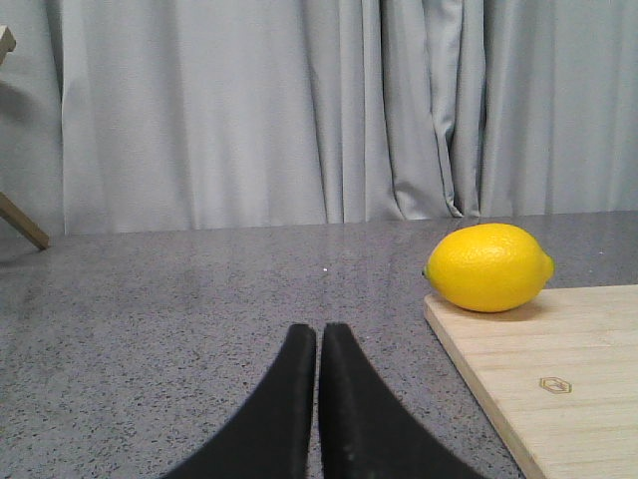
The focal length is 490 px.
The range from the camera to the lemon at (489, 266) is 13.8 in.
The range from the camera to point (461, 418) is 11.3 in.
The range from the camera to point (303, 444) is 2.7 in.
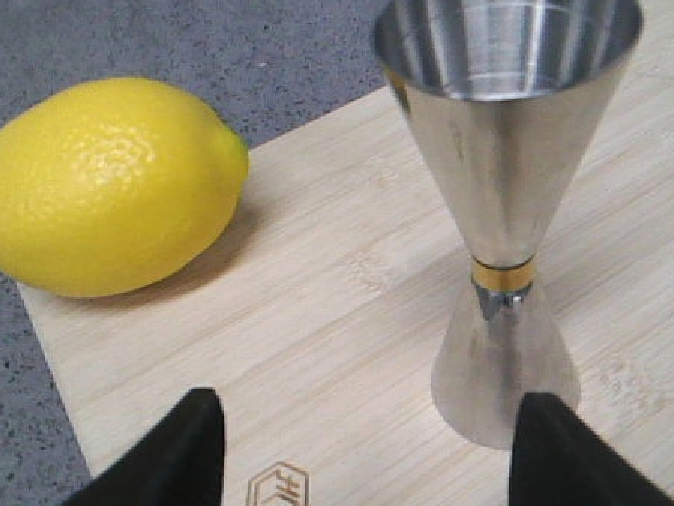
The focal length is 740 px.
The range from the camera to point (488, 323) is 7.1 in.
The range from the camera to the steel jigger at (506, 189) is 5.3 in.
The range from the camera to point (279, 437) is 8.2 in.
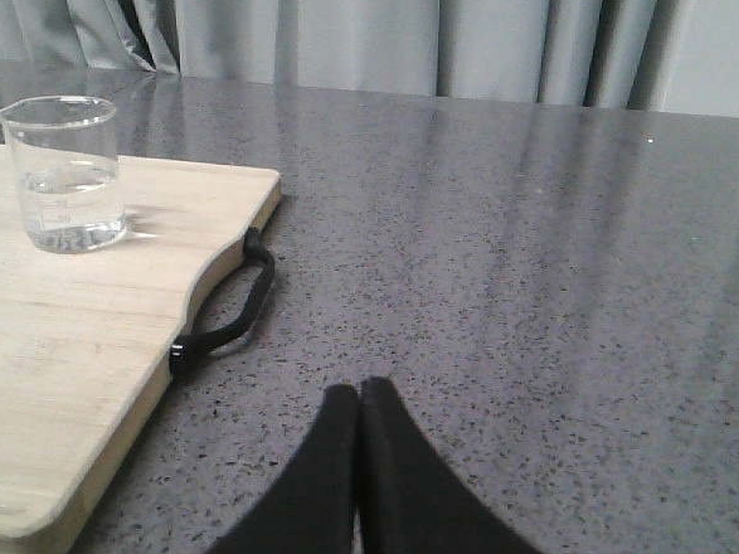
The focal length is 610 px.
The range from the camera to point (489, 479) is 8.2 in.
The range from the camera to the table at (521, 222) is 15.4 in.
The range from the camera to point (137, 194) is 13.7 in.
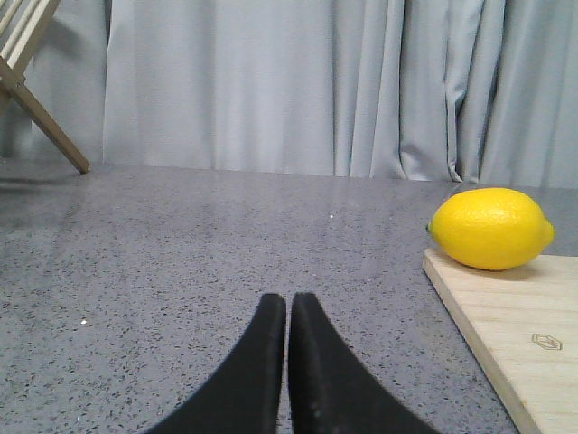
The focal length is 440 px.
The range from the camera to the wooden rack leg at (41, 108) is 21.4 in.
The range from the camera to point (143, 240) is 17.4 in.
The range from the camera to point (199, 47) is 26.7 in.
